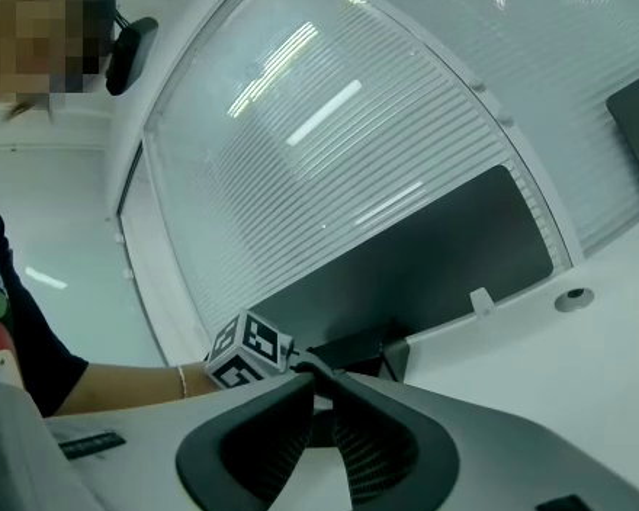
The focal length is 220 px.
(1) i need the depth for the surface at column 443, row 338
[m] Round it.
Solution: About 0.38 meters.
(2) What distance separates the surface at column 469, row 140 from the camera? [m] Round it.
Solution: About 0.37 meters.
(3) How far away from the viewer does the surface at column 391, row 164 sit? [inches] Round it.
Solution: About 18 inches.
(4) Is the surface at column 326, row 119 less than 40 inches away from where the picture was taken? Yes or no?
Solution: Yes.
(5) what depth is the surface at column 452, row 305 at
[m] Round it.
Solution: About 0.40 meters.
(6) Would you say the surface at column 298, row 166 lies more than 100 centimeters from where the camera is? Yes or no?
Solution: No.
